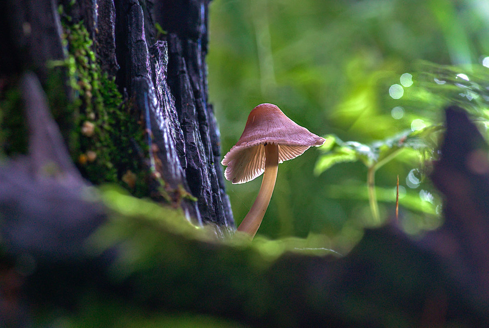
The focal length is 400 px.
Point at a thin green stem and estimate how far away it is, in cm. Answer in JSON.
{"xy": [372, 194], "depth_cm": 20.5}
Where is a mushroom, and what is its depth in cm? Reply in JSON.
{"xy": [265, 155], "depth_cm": 17.3}
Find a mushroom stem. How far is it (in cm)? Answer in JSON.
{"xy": [263, 193], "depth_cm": 15.6}
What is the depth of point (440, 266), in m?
0.086
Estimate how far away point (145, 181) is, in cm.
11.1
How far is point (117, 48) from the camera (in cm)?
13.0
